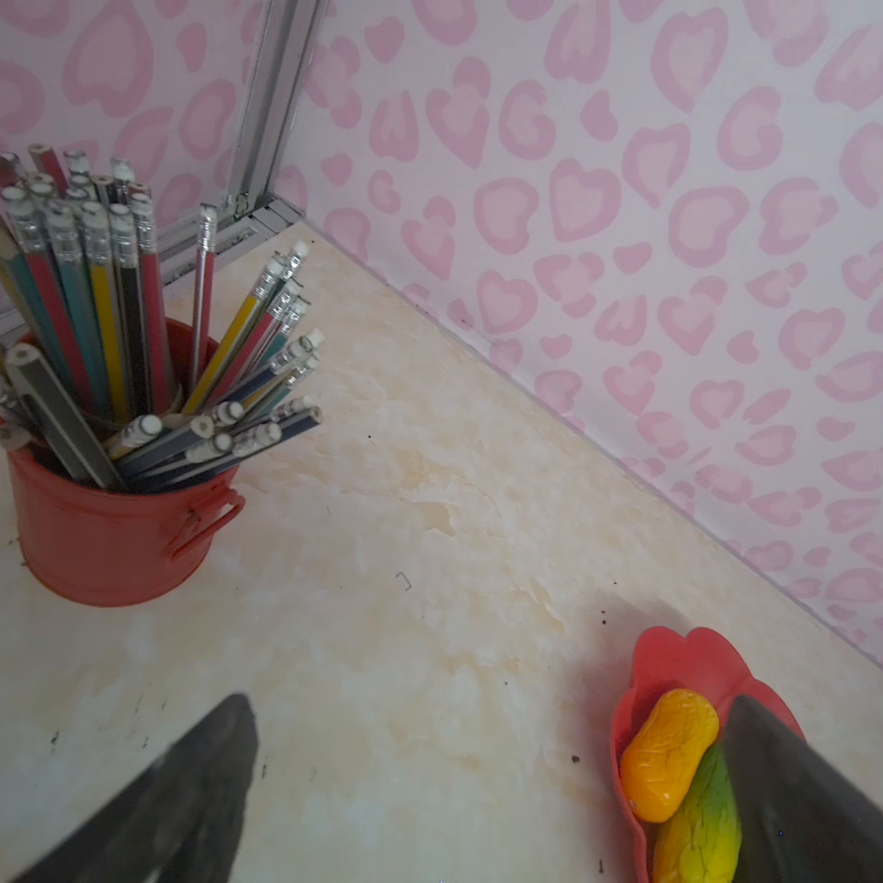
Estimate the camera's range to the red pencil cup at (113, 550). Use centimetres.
21.9 centimetres.

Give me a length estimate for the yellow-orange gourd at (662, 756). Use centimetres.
10.7 centimetres.

